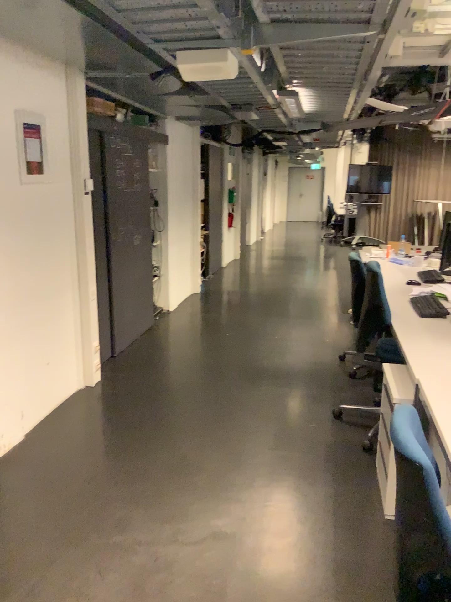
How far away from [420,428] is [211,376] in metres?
2.64

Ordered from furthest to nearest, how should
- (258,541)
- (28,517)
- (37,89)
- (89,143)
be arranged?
(89,143) → (37,89) → (28,517) → (258,541)

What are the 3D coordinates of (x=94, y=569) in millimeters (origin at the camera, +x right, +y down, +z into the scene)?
(-523, 1099, 1999)

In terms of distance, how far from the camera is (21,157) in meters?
2.84

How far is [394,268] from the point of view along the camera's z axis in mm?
4594

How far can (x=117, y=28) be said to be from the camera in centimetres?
219

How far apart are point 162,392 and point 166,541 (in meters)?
1.56

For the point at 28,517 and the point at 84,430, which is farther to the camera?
the point at 84,430

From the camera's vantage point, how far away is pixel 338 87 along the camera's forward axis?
3.47 metres

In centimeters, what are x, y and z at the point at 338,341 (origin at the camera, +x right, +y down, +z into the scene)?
(110, 45, 484)

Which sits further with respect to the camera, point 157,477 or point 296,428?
point 296,428

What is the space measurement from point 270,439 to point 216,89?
2386mm

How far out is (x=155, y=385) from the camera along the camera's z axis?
379 cm

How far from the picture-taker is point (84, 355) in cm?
369

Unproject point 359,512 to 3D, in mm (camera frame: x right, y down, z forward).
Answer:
(633, 1023, 2342)

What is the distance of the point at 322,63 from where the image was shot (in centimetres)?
272

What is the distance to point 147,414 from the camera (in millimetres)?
3330

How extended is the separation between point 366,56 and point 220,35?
811 millimetres

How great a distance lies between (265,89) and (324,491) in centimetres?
262

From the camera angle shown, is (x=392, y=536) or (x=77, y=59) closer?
(x=392, y=536)

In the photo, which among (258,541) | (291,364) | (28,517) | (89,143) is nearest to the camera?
(258,541)

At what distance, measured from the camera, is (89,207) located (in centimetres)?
351

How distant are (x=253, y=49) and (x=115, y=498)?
7.41 feet
